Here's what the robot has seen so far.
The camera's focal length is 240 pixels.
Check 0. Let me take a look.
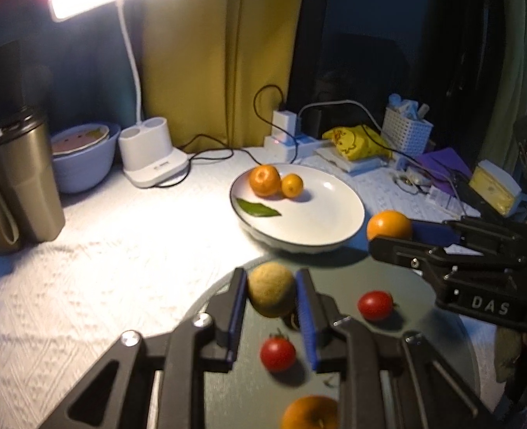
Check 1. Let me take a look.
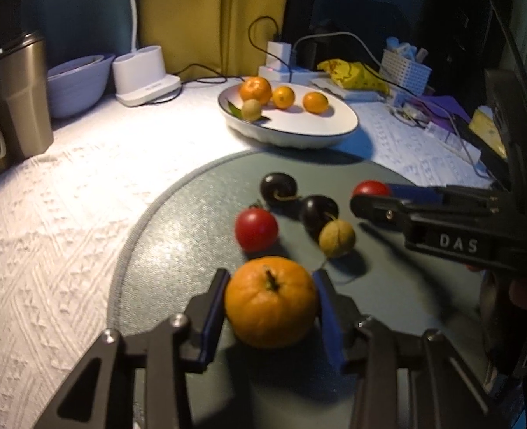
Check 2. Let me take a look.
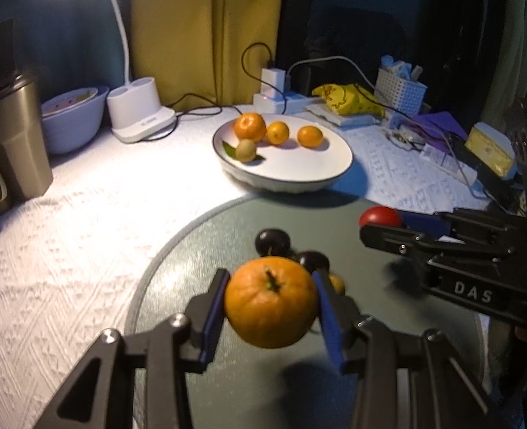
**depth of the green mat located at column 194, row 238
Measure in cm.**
Around 20.1 cm.

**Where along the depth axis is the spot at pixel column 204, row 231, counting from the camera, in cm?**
Looks like 20.7 cm.

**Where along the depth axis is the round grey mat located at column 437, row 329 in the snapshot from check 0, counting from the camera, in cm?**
18.2 cm or so.

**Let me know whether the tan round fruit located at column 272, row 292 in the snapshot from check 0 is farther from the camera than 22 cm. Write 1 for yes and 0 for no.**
0

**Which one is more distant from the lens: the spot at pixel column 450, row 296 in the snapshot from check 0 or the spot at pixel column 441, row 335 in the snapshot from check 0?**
The spot at pixel column 441, row 335 in the snapshot from check 0 is farther.

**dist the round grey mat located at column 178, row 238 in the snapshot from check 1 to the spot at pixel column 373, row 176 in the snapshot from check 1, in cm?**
I'd say 19.6 cm.

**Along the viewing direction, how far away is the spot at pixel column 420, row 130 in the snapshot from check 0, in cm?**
Somewhere near 44.8 cm.

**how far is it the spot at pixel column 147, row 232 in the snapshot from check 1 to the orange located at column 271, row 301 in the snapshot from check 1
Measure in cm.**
approx 10.9 cm

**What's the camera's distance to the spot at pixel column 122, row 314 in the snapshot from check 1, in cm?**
Looks like 11.2 cm.

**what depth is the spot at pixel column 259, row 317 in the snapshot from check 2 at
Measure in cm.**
Roughly 8.6 cm from the viewpoint.

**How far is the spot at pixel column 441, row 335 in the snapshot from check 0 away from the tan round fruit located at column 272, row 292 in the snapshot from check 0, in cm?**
I'd say 21.7 cm.

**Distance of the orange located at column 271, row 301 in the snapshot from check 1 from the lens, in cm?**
I'd say 8.7 cm.

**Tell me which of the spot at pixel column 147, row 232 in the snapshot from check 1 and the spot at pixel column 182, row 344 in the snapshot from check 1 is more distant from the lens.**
The spot at pixel column 147, row 232 in the snapshot from check 1 is deeper.

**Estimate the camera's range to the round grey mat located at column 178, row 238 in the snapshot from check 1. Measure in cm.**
It's about 15.4 cm away.

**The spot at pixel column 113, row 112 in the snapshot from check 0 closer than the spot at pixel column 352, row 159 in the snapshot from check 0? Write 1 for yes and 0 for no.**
1

